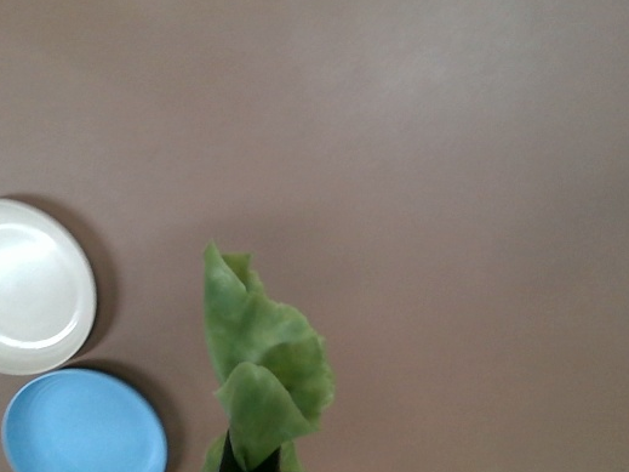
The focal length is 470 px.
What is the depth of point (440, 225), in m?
0.473
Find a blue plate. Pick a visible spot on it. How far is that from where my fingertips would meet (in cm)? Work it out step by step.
Where the fingertips would meet: pixel (254, 449), depth ≈ 16.4 cm
Blue plate: pixel (84, 441), depth ≈ 56.7 cm
Ahead = object depth - fingertip depth = 56.7 - 16.4 = 40.3 cm
Right of the fingertips ≈ -23.4 cm
Down from the fingertips ≈ 13.8 cm
Total distance = √(ahead² + right² + down²) = √(40.3² + (-23.4)² + 13.8²) = 48.6 cm
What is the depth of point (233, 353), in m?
0.143
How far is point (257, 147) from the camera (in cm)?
46.5
